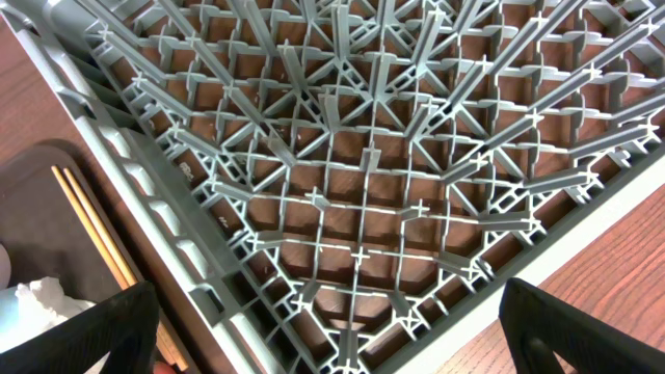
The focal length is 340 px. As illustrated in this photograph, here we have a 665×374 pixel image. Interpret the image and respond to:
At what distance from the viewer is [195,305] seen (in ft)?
0.748

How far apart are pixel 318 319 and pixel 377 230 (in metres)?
0.098

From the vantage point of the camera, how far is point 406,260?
0.316 meters

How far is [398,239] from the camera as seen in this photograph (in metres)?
0.319

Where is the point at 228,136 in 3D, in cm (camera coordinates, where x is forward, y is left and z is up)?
(33.7, 10.1, 4.9)

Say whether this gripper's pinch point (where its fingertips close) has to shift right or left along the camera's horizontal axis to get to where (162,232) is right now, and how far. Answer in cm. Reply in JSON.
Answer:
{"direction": "left", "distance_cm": 11.9}

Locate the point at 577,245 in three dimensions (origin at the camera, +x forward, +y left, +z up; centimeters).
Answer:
(28.1, -20.9, -5.1)

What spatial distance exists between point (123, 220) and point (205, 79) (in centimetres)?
16.7

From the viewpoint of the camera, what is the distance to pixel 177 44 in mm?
348

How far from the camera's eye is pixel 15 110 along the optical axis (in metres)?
0.371

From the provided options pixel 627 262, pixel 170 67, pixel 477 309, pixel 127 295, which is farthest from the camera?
pixel 170 67

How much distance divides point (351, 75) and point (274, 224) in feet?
0.537

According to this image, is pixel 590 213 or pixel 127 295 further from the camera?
pixel 590 213

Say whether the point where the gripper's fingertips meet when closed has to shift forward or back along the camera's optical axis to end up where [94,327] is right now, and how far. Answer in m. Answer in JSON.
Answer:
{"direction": "back", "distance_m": 0.025}

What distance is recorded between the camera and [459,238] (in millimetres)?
316

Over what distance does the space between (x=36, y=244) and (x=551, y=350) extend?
0.445 meters

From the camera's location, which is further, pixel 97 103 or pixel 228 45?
pixel 228 45

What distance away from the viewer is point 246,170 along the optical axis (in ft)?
1.073

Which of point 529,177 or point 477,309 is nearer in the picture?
point 477,309

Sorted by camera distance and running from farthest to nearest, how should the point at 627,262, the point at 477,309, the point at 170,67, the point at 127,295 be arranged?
the point at 170,67 → the point at 627,262 → the point at 477,309 → the point at 127,295

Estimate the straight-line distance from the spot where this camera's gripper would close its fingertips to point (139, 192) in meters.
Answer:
0.210

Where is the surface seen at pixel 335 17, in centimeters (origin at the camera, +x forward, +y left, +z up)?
(26.7, -0.5, 13.4)

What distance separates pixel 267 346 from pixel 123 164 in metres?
0.178

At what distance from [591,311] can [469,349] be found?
0.377ft

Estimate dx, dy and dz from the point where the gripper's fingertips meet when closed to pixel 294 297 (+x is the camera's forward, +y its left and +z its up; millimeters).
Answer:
(221, 32, -70)

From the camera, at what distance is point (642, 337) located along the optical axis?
0.969 ft

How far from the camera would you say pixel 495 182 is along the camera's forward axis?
30.3 cm
